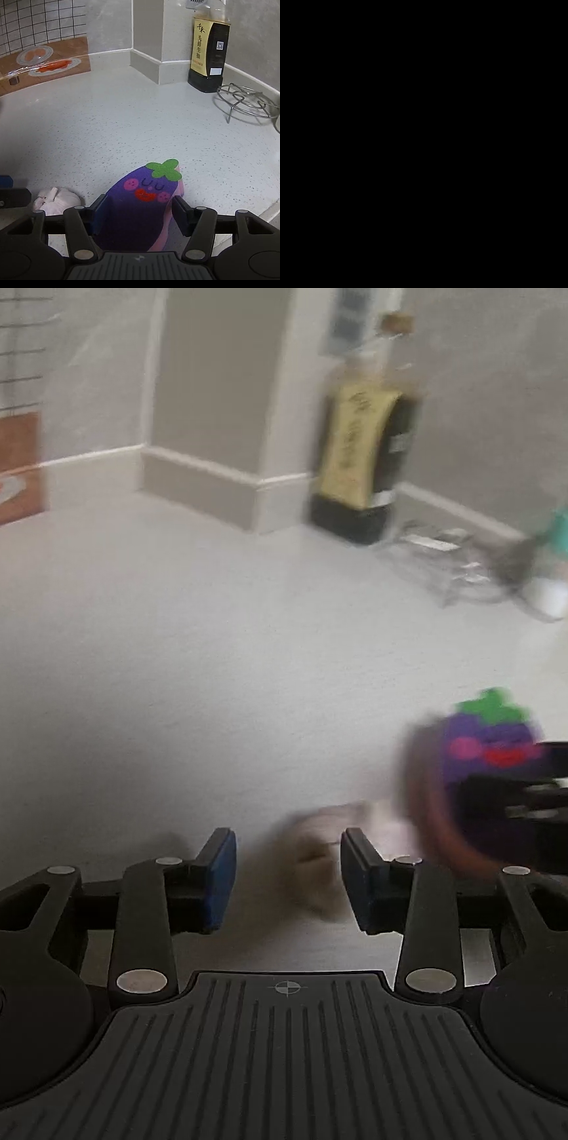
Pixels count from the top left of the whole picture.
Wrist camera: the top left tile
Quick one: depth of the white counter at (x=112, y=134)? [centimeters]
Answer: 30.1
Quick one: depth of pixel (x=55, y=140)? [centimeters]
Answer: 29.1
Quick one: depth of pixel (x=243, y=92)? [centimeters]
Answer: 39.9
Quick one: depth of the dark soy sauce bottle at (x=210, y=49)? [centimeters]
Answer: 37.3
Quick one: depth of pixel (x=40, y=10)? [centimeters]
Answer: 39.5
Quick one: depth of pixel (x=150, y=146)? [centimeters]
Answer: 27.8
